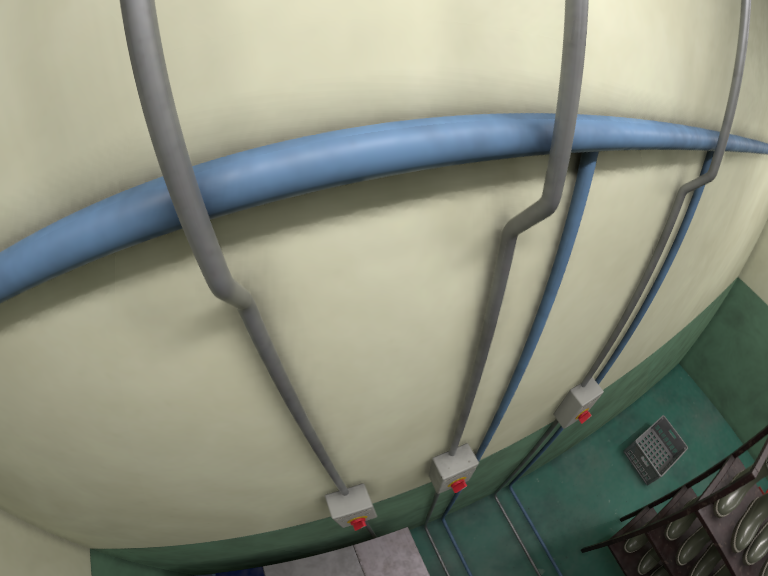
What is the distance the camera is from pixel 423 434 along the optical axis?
708 millimetres

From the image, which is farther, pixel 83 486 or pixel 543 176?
pixel 83 486

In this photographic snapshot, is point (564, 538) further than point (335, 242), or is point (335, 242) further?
point (564, 538)

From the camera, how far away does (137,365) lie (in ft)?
1.06

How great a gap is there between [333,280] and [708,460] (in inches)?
131.39

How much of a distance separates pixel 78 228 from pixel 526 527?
7.999ft

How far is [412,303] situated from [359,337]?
0.08 metres

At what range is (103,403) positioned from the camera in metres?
0.34

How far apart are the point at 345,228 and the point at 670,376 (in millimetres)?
3465

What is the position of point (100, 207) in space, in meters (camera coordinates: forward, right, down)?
(0.186, -0.208, -0.059)

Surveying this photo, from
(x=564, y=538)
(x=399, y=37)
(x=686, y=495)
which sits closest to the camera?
(x=399, y=37)

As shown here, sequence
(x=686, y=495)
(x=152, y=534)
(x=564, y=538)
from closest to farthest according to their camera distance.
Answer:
1. (x=152, y=534)
2. (x=686, y=495)
3. (x=564, y=538)

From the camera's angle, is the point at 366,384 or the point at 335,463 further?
the point at 335,463

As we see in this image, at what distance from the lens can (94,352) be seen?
288 millimetres

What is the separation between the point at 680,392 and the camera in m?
2.18

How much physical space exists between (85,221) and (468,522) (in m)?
2.31

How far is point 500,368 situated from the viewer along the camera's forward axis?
633mm

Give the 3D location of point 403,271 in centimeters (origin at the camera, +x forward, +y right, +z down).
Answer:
(38.1, 2.2, -1.8)

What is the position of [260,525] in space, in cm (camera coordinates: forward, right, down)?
(83.1, -38.0, 73.1)

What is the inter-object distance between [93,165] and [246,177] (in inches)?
5.51

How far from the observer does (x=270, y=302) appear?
34.2 centimetres

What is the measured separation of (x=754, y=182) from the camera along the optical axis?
0.75 metres

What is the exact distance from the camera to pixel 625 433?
203.2 centimetres
